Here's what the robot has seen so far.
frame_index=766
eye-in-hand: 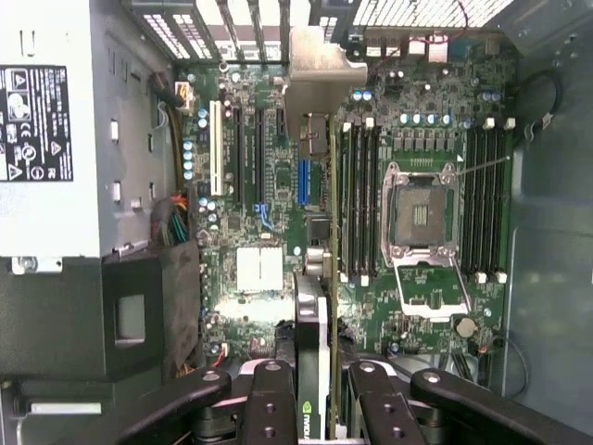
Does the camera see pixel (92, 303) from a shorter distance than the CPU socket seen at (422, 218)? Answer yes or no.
yes
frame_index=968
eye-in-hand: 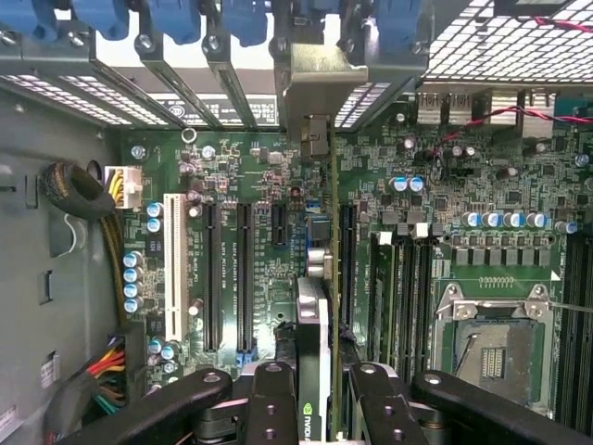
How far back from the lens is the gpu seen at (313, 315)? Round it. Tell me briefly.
13 centimeters, roughly.
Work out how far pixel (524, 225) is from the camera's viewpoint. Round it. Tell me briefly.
Approximately 22 centimeters.
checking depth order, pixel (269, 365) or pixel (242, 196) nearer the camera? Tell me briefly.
Pixel (269, 365), I think.
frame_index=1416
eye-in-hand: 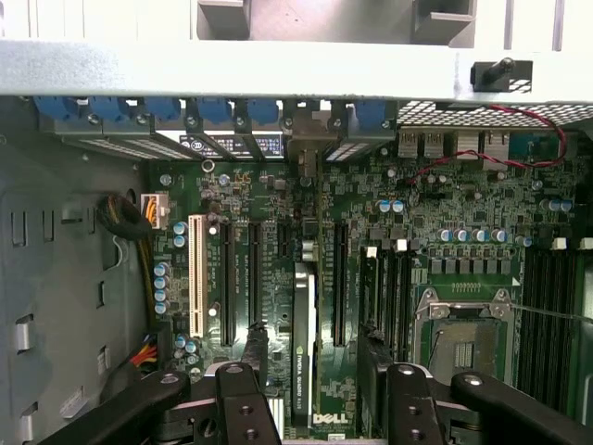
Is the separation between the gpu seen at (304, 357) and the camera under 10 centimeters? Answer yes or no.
no
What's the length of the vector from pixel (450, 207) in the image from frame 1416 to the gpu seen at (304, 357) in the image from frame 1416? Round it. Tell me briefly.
approx 15 centimeters
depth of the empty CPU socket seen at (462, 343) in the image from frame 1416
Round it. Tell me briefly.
Close to 27 centimeters.
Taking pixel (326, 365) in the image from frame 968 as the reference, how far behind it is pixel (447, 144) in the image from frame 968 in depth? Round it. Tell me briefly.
Roughly 9 centimeters farther from the camera.
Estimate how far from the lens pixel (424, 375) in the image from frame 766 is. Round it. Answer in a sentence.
It's 10 centimeters away.
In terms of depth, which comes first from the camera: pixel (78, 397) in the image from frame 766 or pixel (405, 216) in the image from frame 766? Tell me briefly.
pixel (78, 397) in the image from frame 766
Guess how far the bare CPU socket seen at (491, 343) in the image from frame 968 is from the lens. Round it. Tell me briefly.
Depth: 23 centimeters.
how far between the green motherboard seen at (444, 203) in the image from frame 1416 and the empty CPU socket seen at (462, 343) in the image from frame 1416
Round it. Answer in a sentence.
They're about 11 centimeters apart.
